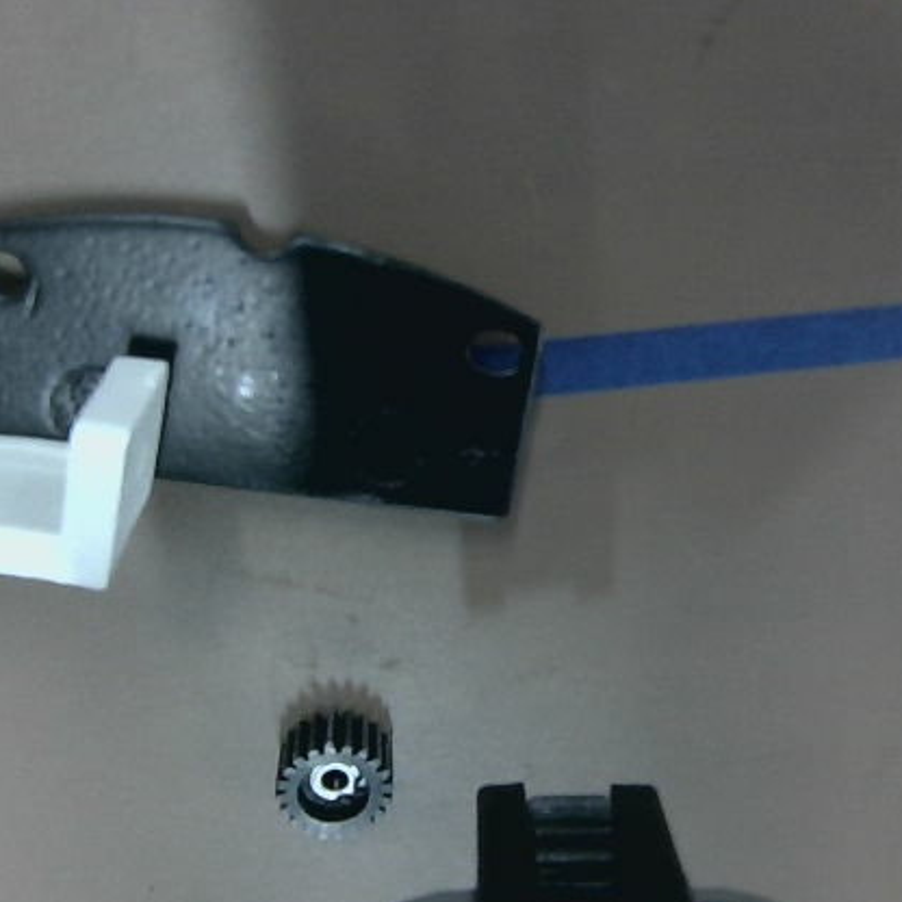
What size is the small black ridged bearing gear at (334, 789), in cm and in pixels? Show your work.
Actual size: about 2.4 cm
Edge pixels: (334, 712), (334, 838)
Size in the image = 838 - 712 = 126 px
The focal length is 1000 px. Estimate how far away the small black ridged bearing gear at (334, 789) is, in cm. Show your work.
Distance from the camera = focal length * actual size / size in the image = 1000 * 2.4 / 126 = 19.0 cm
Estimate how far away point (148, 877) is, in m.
0.20
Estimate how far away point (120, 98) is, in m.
0.15
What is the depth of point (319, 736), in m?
0.19
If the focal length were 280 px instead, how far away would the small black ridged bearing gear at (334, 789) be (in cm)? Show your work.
Distance from the camera = focal length * actual size / size in the image = 280 * 2.4 / 126 = 5.3 cm
